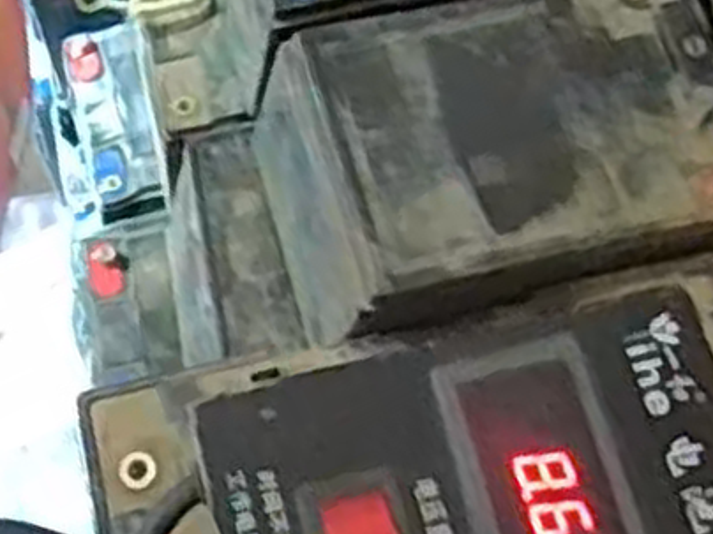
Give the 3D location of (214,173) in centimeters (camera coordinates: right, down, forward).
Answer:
(-5.7, -3.8, 50.1)

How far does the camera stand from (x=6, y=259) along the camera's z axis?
145.3cm

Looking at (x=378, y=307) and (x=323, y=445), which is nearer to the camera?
(x=323, y=445)

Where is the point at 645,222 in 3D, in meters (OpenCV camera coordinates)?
(0.094, -0.015, 0.418)

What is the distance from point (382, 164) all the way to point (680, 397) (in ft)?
0.388

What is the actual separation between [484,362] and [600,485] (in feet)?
0.143

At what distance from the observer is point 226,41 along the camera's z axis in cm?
51.9

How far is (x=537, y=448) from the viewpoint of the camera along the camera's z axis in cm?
34.4

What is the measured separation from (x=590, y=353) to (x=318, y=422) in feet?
0.252

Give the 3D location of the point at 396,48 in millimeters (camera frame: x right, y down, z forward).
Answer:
(13, -74, 424)

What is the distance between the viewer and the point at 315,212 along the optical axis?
43.5 cm

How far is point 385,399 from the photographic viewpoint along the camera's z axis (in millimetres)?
347

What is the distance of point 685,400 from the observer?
35.3 cm

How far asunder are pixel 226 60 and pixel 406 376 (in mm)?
215

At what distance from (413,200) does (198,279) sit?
134 mm

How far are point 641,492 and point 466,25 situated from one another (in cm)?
17.1

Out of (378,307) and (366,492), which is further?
(378,307)

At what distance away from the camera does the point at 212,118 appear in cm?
51.6

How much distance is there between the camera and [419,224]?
403 millimetres

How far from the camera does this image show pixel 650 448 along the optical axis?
348 millimetres

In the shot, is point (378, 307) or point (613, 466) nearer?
point (613, 466)
